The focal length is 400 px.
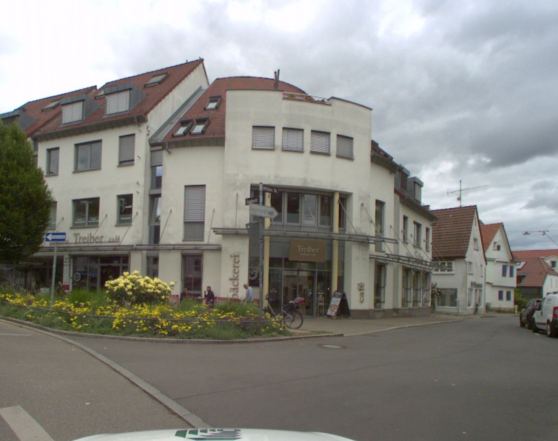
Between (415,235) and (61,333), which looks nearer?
(61,333)

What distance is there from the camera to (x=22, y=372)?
5207 mm

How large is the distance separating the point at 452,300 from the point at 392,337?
29845mm

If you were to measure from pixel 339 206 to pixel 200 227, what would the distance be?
6.99 m

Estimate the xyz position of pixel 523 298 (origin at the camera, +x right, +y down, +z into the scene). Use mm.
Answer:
(29335, 9891, 55218)

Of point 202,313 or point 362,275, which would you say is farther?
point 362,275

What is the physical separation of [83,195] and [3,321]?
11.6 metres

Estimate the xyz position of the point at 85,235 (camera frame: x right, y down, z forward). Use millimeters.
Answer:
(-10911, 750, 21104)

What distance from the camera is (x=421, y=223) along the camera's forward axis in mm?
30347

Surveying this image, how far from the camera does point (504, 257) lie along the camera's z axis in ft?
168

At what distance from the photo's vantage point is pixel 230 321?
10.8 meters

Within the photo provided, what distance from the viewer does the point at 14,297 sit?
44.4ft

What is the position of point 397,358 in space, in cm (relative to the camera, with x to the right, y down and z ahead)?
(235, 280, 851)

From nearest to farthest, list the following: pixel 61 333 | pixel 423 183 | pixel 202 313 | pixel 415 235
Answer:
pixel 61 333 → pixel 202 313 → pixel 415 235 → pixel 423 183

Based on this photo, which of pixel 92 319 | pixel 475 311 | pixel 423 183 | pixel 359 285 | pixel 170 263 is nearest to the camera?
pixel 92 319

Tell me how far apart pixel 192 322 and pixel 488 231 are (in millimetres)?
48474

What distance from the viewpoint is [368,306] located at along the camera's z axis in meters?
21.4

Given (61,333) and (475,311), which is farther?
(475,311)

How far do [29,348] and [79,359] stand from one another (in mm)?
1657

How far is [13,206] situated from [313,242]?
13.8 meters

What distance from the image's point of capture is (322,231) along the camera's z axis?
20949 mm

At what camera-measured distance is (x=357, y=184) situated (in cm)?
2184

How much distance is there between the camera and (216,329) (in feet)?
31.6
